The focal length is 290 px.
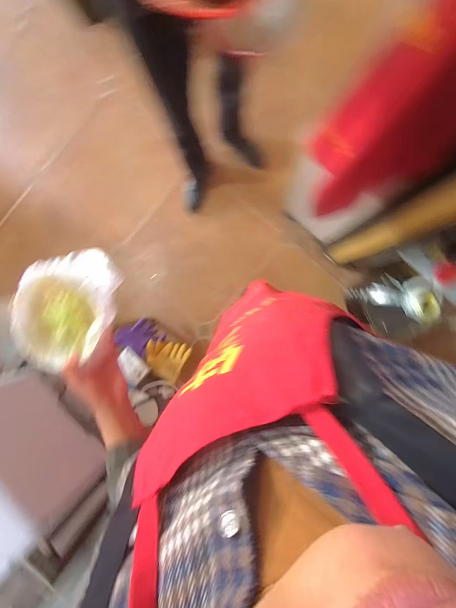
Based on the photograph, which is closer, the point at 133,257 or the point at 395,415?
the point at 395,415

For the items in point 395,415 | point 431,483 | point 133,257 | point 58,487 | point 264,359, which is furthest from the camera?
point 133,257

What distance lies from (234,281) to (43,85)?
59.75 inches

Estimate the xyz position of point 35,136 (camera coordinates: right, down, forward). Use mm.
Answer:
(-1018, -886, 1541)

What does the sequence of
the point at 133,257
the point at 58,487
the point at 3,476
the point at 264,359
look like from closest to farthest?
the point at 264,359 → the point at 3,476 → the point at 58,487 → the point at 133,257

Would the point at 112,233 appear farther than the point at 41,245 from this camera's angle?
Yes

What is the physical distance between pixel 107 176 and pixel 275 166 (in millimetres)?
1002

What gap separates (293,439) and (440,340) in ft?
5.559

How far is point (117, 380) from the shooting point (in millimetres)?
485

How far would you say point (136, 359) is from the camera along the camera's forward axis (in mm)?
1029

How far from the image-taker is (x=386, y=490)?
16.5 cm

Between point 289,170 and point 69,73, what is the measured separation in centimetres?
136.4

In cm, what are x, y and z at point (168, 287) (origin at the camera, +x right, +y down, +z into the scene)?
(-31.2, -8.9, 152.9)

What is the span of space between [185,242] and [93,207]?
0.630 meters

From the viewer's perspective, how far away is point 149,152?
5.558ft

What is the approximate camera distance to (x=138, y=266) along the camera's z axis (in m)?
1.520

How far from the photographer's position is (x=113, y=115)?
1.633m

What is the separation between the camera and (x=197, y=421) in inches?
10.31

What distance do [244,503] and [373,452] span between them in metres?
0.092

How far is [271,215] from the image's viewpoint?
55.46 inches

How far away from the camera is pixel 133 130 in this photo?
5.463 feet

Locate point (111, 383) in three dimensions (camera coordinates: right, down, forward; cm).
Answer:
(-19.0, 12.9, 47.5)
